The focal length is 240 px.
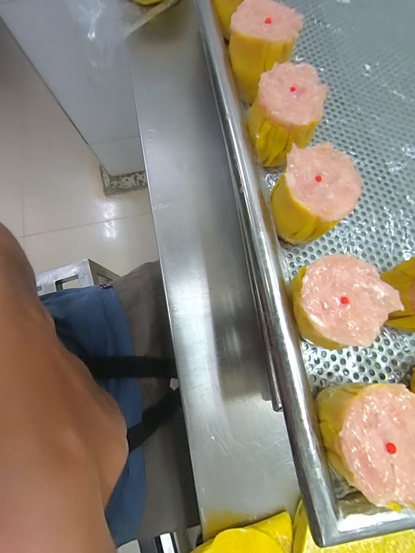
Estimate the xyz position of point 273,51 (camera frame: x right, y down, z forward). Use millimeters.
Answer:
(35, -118, 125)

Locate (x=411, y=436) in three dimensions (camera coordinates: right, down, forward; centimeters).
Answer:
(6.7, 5.2, 7.8)

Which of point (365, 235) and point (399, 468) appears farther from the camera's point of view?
point (365, 235)

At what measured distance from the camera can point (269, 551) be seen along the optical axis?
0.508 feet

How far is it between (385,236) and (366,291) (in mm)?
67

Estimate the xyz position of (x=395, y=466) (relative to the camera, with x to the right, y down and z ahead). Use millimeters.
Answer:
(59, 59, 75)

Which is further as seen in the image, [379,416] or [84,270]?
[84,270]

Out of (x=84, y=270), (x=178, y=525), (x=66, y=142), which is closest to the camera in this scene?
(x=178, y=525)

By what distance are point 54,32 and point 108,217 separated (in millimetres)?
684

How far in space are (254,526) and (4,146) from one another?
1.694m

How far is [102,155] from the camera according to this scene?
1.020 meters

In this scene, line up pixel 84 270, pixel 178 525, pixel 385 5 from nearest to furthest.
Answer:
pixel 385 5 < pixel 178 525 < pixel 84 270

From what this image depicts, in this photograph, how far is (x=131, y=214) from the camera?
1.170 meters

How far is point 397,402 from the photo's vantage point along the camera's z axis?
8.0 cm

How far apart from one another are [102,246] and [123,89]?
26.41 inches

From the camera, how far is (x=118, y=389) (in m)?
0.353

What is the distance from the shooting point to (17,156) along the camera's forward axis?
4.057 feet

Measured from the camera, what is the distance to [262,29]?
125 mm

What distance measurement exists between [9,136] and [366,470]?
5.468 feet

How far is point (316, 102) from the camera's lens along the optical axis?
114 millimetres

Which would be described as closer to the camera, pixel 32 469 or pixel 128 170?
pixel 32 469

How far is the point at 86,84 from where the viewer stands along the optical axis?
709mm
